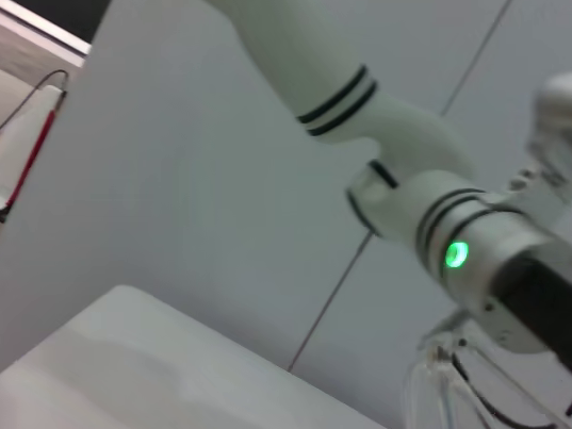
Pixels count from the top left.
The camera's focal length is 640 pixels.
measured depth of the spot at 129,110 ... 68.9 cm.
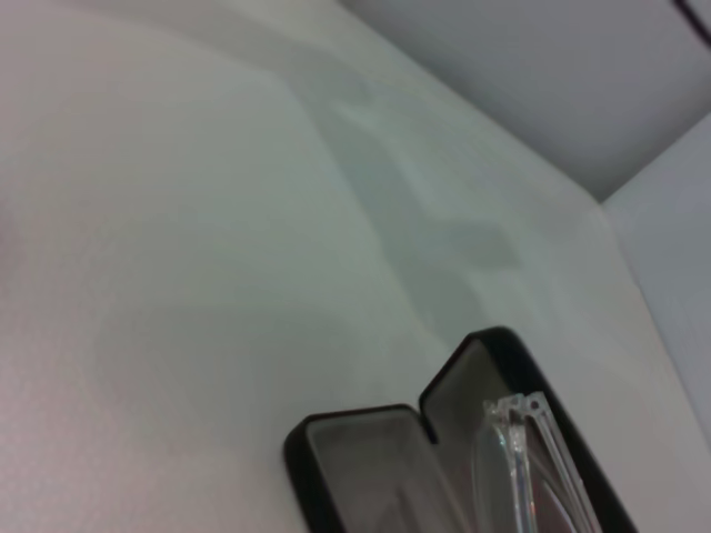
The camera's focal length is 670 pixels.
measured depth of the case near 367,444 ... 27.6 cm.
